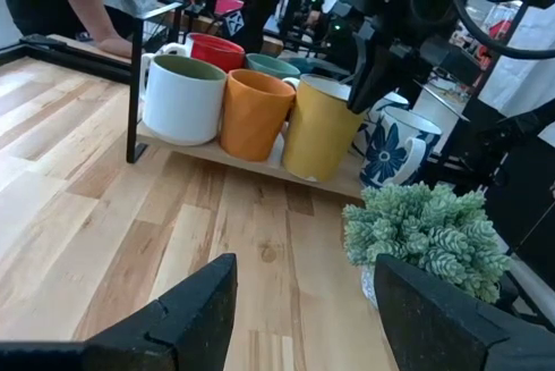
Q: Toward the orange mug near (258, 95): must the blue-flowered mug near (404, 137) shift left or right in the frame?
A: left
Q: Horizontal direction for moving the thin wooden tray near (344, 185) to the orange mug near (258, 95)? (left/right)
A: left
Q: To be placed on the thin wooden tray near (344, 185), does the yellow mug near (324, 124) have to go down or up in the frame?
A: down
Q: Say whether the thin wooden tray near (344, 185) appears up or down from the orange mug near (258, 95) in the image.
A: down
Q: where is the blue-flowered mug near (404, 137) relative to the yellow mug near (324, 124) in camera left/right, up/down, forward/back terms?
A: 105 millimetres right, 15 millimetres down and 8 millimetres forward
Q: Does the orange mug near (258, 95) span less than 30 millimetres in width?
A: nope
